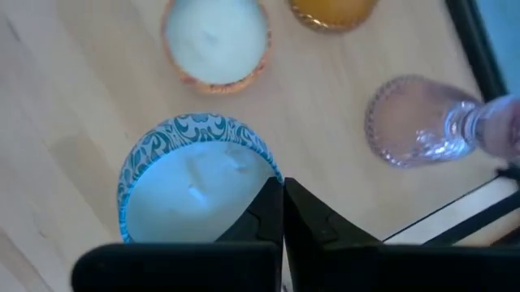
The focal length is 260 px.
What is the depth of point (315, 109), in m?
0.189
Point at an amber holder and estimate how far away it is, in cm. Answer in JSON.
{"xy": [332, 12], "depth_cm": 16.8}
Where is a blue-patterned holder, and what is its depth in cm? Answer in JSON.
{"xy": [191, 182], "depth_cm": 10.6}
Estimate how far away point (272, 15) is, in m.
0.177
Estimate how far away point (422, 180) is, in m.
0.208
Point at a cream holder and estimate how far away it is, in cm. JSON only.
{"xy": [216, 40], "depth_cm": 14.7}
